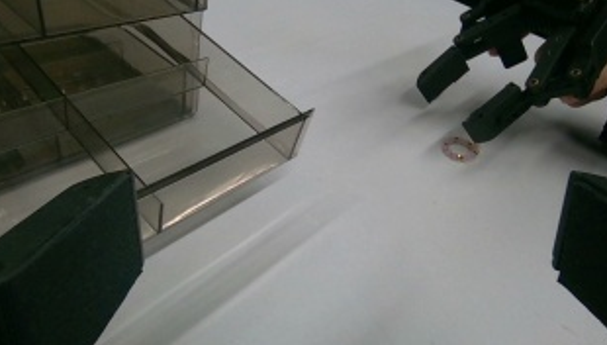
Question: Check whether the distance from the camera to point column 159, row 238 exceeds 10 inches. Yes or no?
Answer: No.

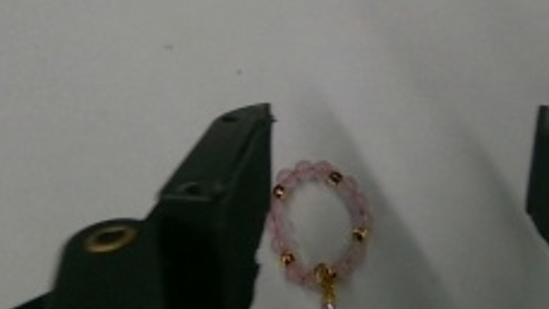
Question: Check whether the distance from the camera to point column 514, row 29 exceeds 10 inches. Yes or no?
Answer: No.

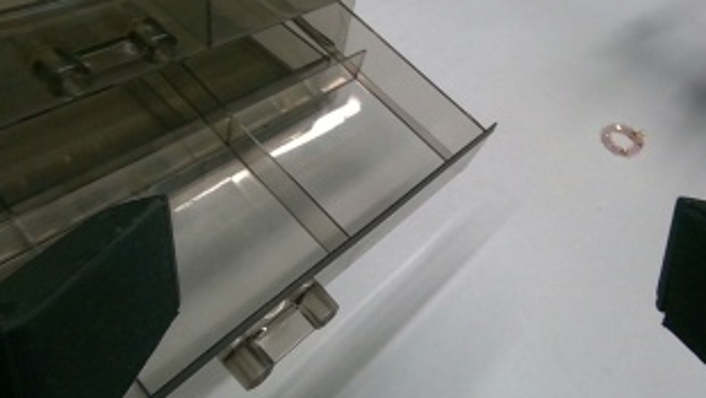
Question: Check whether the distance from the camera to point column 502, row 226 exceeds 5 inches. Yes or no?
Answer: Yes.

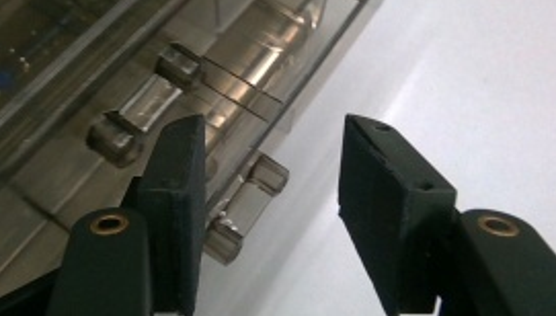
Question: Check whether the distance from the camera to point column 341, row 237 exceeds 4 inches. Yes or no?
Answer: Yes.

